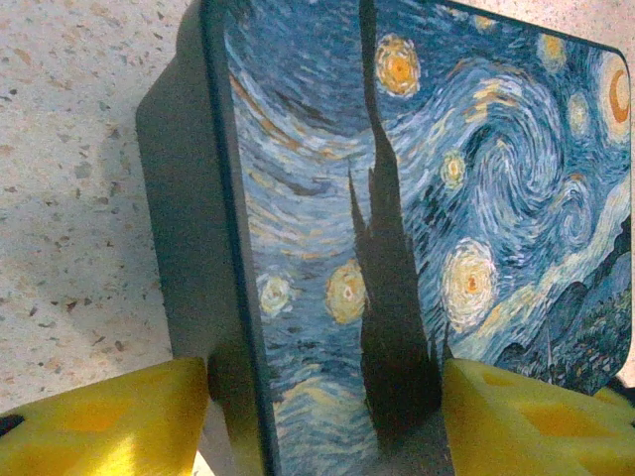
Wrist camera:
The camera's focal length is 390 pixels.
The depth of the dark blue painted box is 74 mm.
